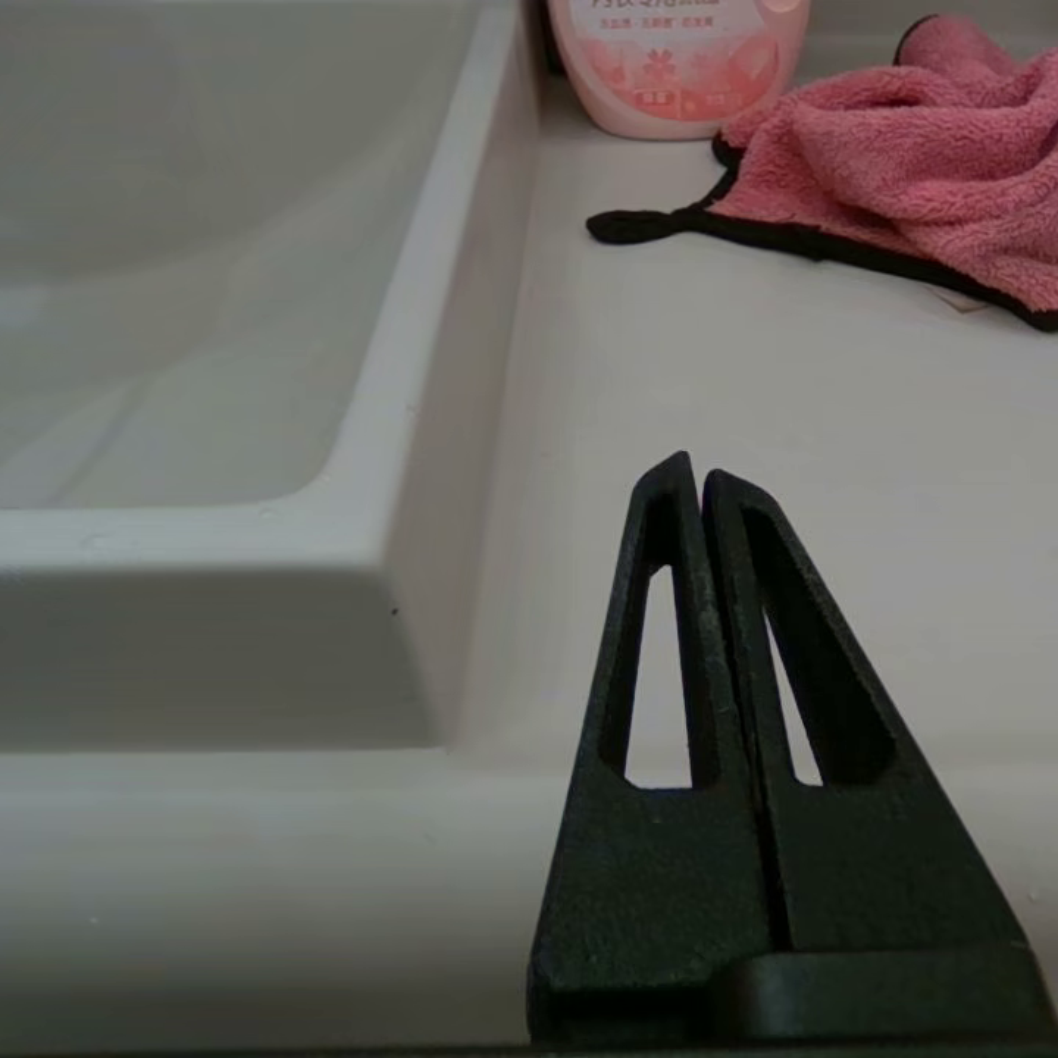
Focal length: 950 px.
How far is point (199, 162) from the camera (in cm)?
40.6
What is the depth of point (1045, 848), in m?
0.18
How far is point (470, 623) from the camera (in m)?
0.22
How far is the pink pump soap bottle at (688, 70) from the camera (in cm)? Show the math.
Actual size ≈ 9.5 cm
Edges: (566, 70), (794, 70)
Apparent size = 794 - 566 = 228 px
Depth = focal length × actual size / apparent size = 950 × 9.5 / 228 = 39.6 cm
